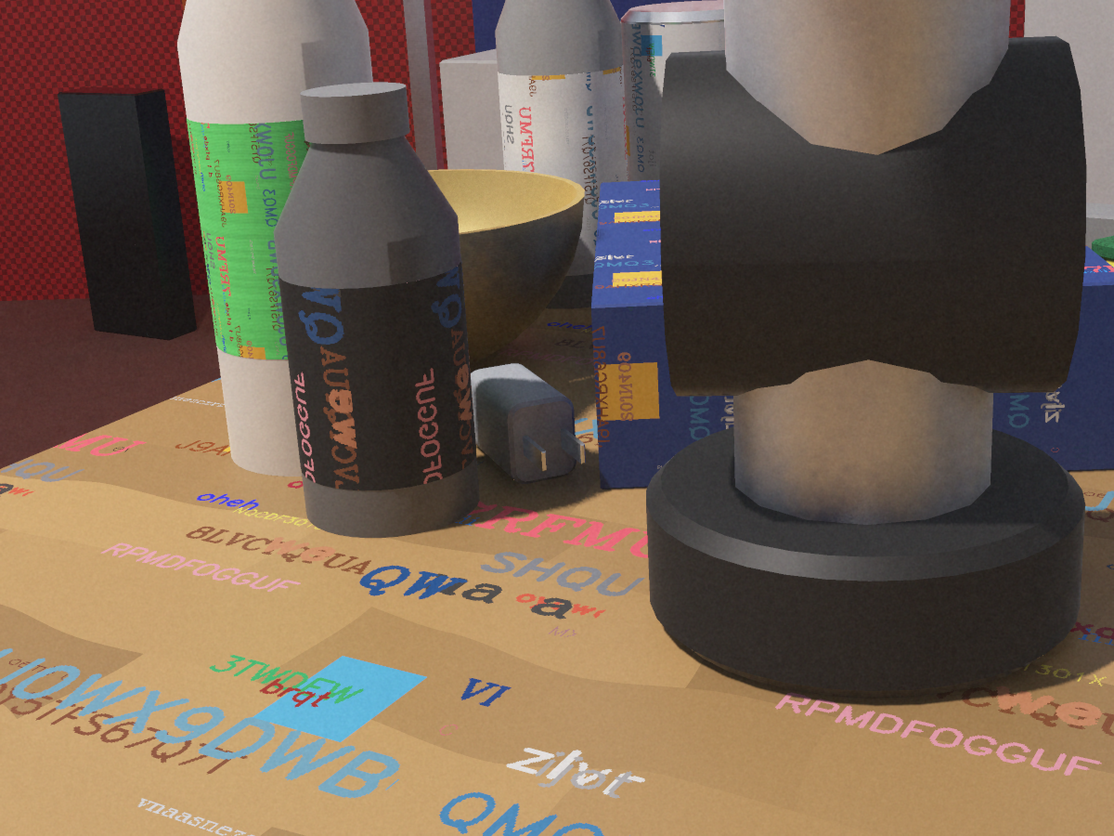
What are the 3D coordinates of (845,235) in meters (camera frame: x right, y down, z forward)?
(0.061, -0.039, 0.335)

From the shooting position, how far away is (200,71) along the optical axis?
1.582 feet

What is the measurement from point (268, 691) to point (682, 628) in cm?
10.0

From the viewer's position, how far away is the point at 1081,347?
46.9 centimetres

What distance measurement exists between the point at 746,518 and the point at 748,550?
1.6 centimetres

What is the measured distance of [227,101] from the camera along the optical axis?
0.48 metres

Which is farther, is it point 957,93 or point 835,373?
point 835,373

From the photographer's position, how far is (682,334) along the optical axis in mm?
350

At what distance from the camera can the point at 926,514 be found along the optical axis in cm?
36.5

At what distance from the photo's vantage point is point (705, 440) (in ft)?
1.39

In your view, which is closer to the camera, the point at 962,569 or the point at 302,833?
the point at 302,833

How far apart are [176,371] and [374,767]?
3.27 m

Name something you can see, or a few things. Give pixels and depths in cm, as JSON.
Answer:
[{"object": "bottle", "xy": [375, 323], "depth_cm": 44.3}]

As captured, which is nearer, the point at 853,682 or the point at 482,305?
the point at 853,682

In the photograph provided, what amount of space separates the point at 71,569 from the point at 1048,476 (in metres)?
0.27

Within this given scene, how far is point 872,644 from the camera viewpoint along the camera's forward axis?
0.35 m

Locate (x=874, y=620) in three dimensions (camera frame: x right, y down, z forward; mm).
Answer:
(70, 45, 348)

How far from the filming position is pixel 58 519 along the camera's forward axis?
493 millimetres
